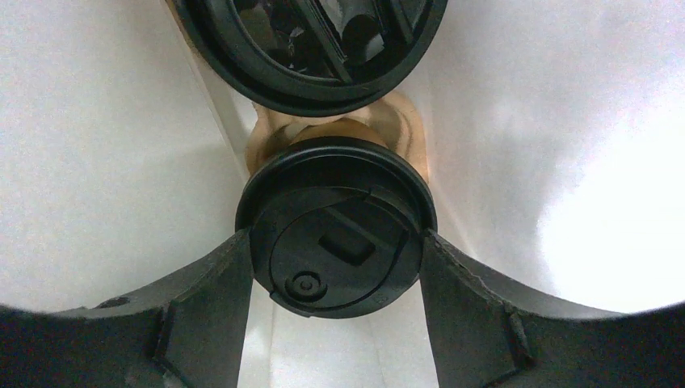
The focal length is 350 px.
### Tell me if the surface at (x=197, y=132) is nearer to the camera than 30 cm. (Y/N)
Y

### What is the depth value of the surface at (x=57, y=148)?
20 cm

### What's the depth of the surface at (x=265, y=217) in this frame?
13 cm

